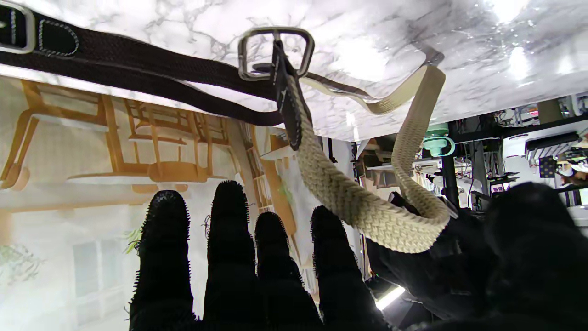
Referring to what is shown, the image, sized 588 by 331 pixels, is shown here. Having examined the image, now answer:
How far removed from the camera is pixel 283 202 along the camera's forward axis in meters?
1.094

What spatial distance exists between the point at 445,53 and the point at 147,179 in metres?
0.644

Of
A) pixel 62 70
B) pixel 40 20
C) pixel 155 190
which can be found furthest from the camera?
pixel 155 190

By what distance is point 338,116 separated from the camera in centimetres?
64.3

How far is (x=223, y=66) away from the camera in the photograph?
1.138 ft

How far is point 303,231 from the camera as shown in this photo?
1179mm

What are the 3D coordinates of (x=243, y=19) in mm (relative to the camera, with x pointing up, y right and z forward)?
(158, -47, 266)

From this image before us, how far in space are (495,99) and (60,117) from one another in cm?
95.5

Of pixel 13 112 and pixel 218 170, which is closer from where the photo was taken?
pixel 13 112

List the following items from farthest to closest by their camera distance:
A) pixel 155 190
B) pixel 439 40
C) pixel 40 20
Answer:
pixel 155 190, pixel 439 40, pixel 40 20

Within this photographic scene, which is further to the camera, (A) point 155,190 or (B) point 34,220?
(A) point 155,190

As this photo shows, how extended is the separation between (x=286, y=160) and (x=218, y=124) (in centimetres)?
46.1

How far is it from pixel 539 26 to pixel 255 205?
0.810 metres

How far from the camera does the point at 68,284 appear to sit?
434 mm

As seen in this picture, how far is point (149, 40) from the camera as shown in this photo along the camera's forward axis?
0.286 m

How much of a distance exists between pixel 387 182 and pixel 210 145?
2.437 meters

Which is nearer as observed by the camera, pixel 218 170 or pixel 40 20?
pixel 40 20

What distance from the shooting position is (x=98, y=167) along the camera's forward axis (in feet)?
1.703

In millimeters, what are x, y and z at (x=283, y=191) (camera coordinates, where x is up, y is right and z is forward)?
(-104, -19, 1135)

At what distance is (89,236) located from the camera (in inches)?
18.73

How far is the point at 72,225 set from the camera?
0.460 meters

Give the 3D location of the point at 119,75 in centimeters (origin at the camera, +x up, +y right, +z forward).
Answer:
(11.4, -20.6, 30.5)

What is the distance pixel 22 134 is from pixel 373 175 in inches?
105.89
